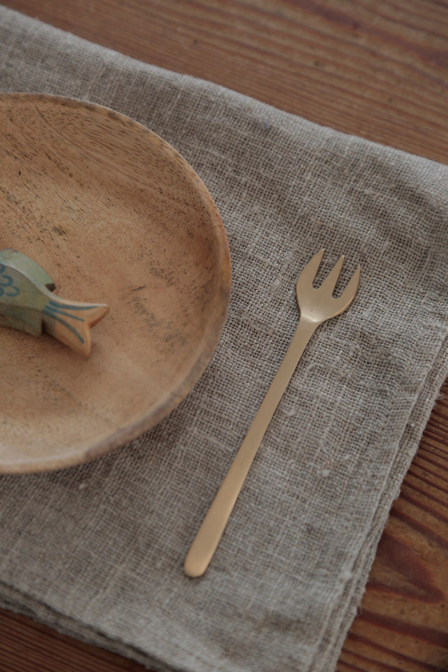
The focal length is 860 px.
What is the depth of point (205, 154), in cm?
35.1
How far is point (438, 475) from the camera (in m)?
0.319
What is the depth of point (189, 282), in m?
0.313
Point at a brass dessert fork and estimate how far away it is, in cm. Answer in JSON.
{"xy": [245, 456], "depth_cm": 30.4}
